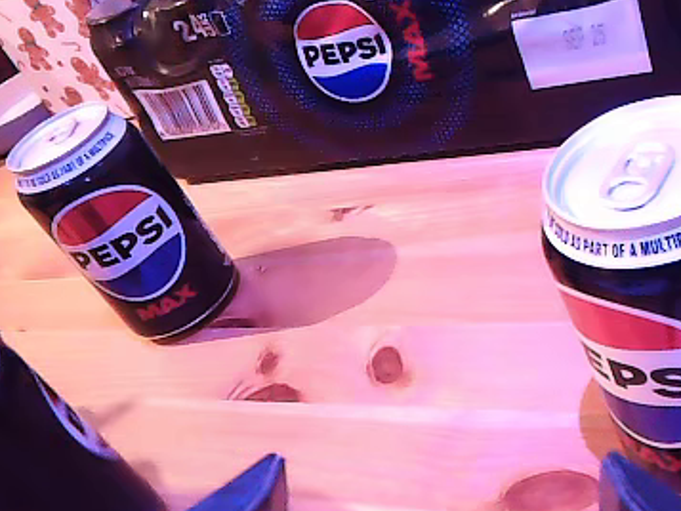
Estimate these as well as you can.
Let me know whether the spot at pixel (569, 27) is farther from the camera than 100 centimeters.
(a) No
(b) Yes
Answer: a
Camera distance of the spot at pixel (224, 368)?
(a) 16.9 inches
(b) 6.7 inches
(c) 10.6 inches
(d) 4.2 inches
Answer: a
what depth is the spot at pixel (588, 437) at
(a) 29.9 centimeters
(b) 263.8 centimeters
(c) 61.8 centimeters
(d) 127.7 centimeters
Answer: a
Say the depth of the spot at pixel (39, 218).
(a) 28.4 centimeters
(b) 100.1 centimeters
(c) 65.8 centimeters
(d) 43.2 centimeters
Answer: d
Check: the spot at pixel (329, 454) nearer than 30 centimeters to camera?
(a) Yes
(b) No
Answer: b
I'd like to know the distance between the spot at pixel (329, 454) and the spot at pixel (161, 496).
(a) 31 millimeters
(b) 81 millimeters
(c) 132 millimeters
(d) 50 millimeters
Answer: b
